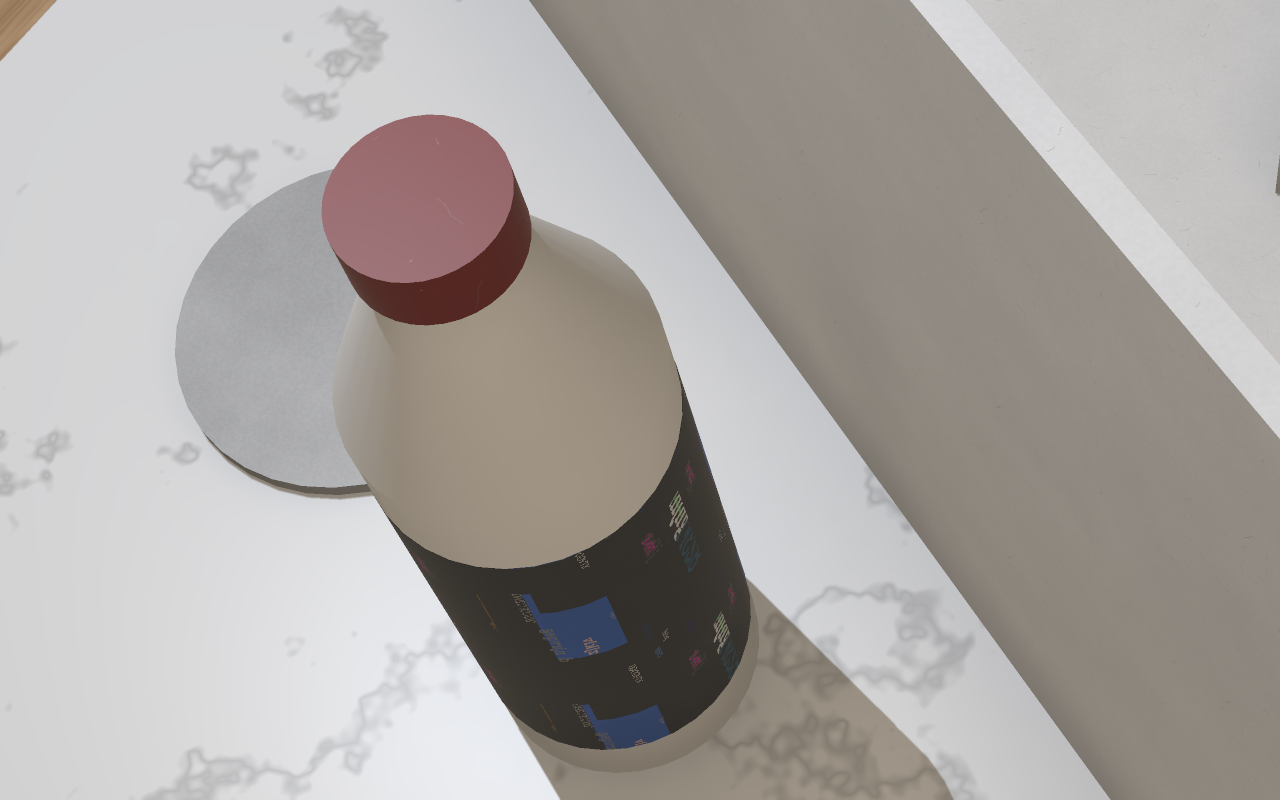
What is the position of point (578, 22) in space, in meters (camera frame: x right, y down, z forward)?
(-0.014, -0.088, 0.562)

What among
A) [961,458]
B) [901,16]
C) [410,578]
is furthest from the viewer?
[410,578]

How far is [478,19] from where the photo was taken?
0.610 meters

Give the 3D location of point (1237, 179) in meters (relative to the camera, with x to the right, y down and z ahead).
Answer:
(0.136, -0.050, 0.549)

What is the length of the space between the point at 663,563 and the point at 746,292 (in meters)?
0.130

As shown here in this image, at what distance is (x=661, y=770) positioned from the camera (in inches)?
20.07

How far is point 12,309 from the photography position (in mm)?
593

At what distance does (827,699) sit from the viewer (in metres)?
0.511

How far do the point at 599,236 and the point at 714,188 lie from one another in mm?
60

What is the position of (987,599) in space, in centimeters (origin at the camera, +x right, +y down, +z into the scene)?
(7.1, 4.1, 49.4)

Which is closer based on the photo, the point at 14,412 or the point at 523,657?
the point at 523,657

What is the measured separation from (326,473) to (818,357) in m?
0.119

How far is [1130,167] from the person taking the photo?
55.5cm

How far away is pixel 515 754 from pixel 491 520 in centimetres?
13.1

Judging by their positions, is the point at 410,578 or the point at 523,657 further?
the point at 410,578

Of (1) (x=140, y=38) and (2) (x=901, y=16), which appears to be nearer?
(2) (x=901, y=16)

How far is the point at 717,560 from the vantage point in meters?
0.465

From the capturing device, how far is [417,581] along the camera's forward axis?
1.771ft

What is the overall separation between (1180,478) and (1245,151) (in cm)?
24.3

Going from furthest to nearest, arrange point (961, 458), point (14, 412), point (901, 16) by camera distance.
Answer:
point (14, 412) → point (961, 458) → point (901, 16)

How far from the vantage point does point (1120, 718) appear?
0.441m

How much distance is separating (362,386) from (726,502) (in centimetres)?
15.7

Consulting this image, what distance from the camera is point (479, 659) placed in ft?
1.568
